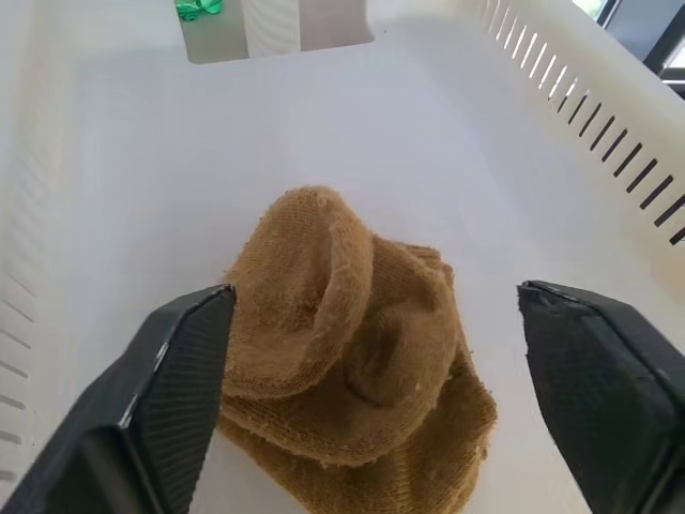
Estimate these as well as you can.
* **how much farther the spot at pixel 61,263 is than the spot at pixel 356,321 (inches):** 2.5
* **estimated depth of the spot at pixel 218,386 (inches):** 3.5
* **camera depth of the spot at pixel 469,419 (inches):** 4.7
